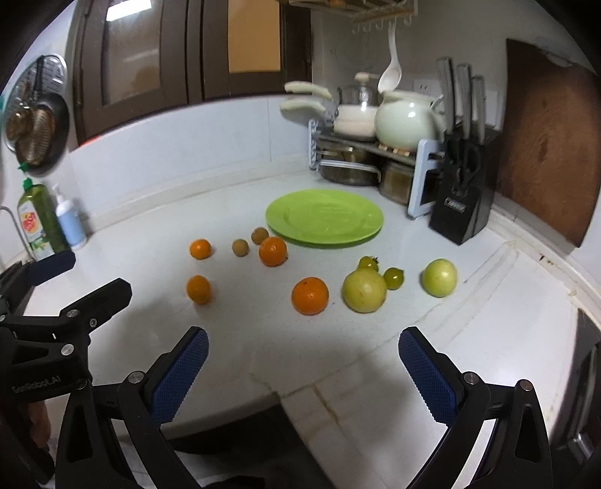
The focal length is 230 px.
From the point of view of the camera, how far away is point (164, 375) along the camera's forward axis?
0.066 m

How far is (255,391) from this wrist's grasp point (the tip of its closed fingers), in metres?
0.114

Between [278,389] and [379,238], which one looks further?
[379,238]

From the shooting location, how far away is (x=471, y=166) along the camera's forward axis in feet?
0.929

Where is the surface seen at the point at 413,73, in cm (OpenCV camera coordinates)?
(30.6, -51.6, 43.9)

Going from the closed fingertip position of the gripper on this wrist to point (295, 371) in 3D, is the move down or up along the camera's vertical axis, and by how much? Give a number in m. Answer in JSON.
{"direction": "down", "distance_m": 0.072}

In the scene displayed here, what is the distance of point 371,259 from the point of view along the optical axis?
0.300 meters

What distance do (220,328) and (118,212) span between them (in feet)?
1.712

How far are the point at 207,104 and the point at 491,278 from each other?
29.05 inches

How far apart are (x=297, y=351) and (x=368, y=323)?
0.284ft

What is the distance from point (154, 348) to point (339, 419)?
213 mm

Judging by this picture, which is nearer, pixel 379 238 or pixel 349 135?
pixel 379 238

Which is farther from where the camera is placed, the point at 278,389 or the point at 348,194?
the point at 348,194

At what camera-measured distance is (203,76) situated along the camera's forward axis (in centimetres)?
46.0

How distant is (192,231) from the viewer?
0.420m

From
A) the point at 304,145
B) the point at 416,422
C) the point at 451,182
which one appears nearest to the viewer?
the point at 416,422

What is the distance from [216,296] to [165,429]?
17.9 centimetres

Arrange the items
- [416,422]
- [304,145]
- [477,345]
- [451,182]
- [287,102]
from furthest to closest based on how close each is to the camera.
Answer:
1. [304,145]
2. [287,102]
3. [451,182]
4. [477,345]
5. [416,422]

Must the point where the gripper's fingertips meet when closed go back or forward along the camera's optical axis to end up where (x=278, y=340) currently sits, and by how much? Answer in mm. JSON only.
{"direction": "forward", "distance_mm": 105}

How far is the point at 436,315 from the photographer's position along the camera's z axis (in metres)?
0.250

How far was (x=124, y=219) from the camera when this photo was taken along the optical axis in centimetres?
49.6

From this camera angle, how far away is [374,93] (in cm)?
46.1

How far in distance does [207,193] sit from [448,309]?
24.25 inches

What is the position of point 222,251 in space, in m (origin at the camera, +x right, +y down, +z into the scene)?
(-0.133, -0.011, 0.362)

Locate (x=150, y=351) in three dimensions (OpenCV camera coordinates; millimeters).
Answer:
(-179, 108, 211)

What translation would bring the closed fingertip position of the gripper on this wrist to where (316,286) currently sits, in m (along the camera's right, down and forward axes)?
(0.012, -0.006, 0.121)

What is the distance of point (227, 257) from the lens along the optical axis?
350 millimetres
